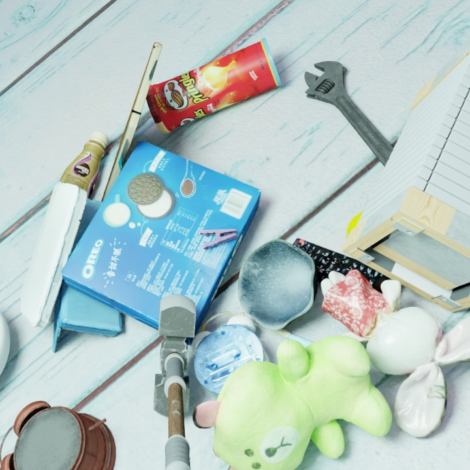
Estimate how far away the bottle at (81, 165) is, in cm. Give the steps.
Opposite edges: (101, 132), (77, 186)
Real size across the line of sight: about 10.4 cm
Apparent size = sqrt((101 - 77)^2 + (186 - 132)^2) = 59 px
Focal length: about 600 px
Distance from the camera = focal length * real size / apparent size = 600 * 10.4 / 59 = 105.8 cm
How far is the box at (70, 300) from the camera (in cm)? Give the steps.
Opposite edges: (87, 200), (114, 336)
Real size across the line of sight: about 21.7 cm
Apparent size = sqrt((114 - 87)^2 + (336 - 200)^2) = 139 px
Distance from the camera = focal length * real size / apparent size = 600 * 21.7 / 139 = 93.7 cm
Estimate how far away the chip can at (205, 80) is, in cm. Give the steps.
Opposite edges: (150, 113), (274, 62)
Real size across the line of sight: about 22.3 cm
Apparent size = sqrt((274 - 150)^2 + (113 - 62)^2) = 134 px
Distance from the camera = focal length * real size / apparent size = 600 * 22.3 / 134 = 99.9 cm
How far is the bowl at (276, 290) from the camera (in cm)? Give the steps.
Opposite edges: (276, 239), (276, 330)
Real size across the line of sight: about 11.4 cm
Apparent size = 330 - 239 = 91 px
Distance from the camera = focal length * real size / apparent size = 600 * 11.4 / 91 = 75.2 cm
